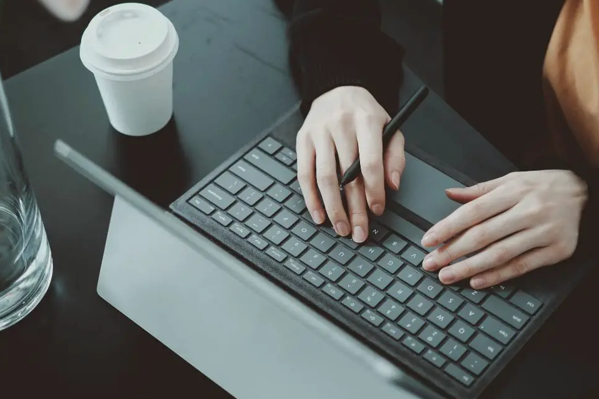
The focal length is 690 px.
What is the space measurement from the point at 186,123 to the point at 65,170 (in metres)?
0.14

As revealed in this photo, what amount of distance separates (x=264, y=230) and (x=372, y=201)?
4.3 inches

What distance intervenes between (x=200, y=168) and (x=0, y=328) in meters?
0.25

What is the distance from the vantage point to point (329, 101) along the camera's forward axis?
0.77 m

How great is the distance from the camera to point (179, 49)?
836 mm

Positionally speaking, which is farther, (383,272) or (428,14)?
(428,14)

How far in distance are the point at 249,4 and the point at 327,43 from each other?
0.15 metres

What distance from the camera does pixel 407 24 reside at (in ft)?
3.13

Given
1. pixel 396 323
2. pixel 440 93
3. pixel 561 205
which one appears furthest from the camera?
pixel 440 93

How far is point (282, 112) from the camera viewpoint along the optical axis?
79cm

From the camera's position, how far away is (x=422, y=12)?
0.98 m

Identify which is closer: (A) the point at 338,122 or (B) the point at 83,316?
(B) the point at 83,316

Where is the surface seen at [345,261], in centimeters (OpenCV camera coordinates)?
(4, 6, 64)

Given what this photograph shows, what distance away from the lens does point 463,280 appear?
2.09 feet

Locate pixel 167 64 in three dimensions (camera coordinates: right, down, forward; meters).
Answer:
(-0.13, -0.14, 0.69)

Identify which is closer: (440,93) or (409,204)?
(409,204)

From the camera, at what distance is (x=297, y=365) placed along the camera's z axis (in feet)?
1.75

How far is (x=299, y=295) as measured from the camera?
0.62 meters

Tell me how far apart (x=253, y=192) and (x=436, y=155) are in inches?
8.5

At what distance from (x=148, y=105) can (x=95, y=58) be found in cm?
8

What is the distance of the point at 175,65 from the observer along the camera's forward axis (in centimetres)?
82

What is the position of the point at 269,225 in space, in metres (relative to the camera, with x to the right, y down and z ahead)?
(-0.03, 0.03, 0.66)

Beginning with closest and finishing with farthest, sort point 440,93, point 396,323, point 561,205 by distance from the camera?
point 396,323
point 561,205
point 440,93
